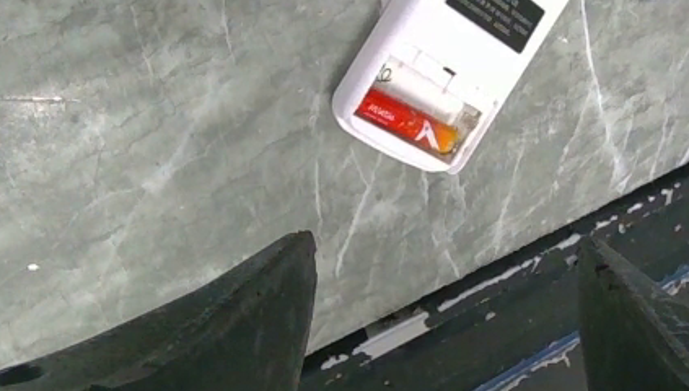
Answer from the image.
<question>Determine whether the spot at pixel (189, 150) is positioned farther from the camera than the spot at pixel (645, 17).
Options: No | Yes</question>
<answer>No</answer>
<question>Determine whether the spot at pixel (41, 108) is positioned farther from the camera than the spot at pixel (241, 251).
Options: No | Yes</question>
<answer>No</answer>
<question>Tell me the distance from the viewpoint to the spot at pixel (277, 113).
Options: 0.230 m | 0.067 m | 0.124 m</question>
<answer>0.230 m</answer>
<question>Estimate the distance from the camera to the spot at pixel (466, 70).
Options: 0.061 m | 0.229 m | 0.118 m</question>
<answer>0.229 m</answer>
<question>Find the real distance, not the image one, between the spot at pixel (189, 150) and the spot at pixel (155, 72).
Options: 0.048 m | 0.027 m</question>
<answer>0.027 m</answer>
